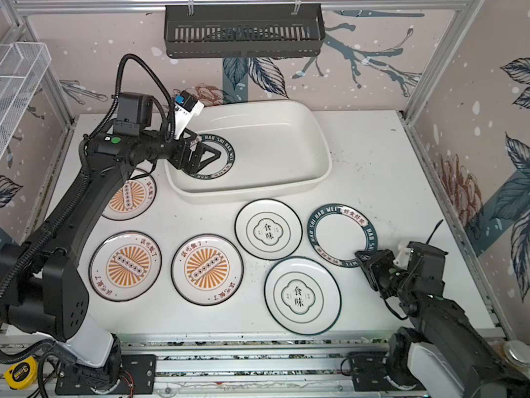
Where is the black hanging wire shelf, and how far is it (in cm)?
(208, 31), 95.7 cm
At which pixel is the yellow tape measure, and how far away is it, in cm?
(22, 374), 73.4 cm
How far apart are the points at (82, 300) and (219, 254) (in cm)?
47.1
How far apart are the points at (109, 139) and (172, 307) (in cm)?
48.0
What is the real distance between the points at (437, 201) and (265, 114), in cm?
56.4
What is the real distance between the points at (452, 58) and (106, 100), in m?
1.089
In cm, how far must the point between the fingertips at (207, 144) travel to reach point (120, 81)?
24.7
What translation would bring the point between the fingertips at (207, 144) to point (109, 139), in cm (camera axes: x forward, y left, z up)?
-20.1, 15.9, 0.9
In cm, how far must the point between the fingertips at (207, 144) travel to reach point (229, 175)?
27.7
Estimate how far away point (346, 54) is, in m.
1.101
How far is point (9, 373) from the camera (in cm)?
73.8
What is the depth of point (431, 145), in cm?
115.9
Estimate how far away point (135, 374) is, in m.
0.744
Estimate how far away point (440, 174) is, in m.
1.112
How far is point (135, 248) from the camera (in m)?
0.928
